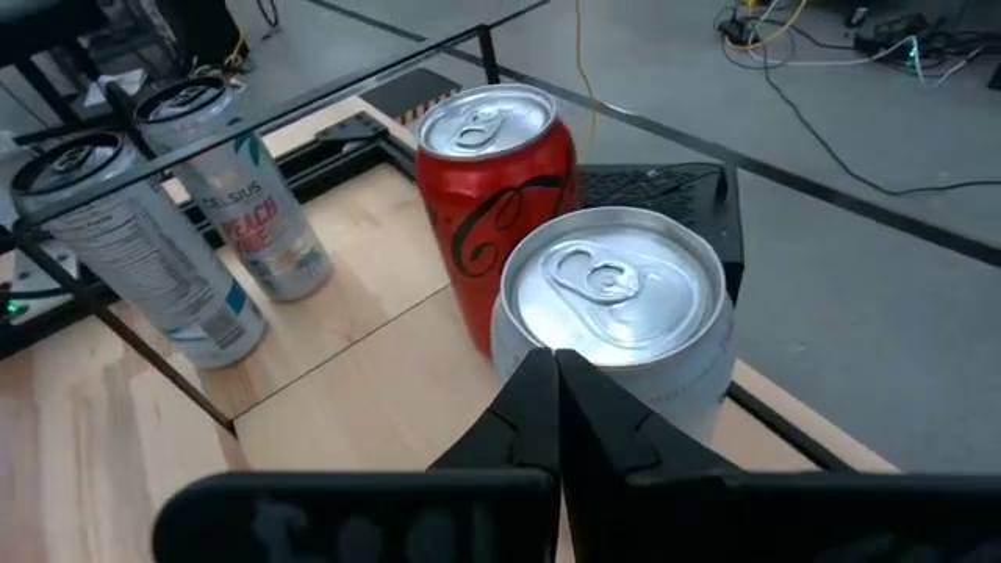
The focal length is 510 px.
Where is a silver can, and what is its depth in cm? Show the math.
Location: (613, 319)
Opposite edges: (502, 272), (730, 344)
Size in the image = √((730 − 502)² + (344 − 272)²) = 239 px
Actual size ≈ 6.0 cm
Distance from the camera = focal length × actual size ÷ size in the image = 510 × 6.0 ÷ 239 = 12.8 cm
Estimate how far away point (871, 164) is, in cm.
165.2
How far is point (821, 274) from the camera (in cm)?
137.9
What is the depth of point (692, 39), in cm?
250.9
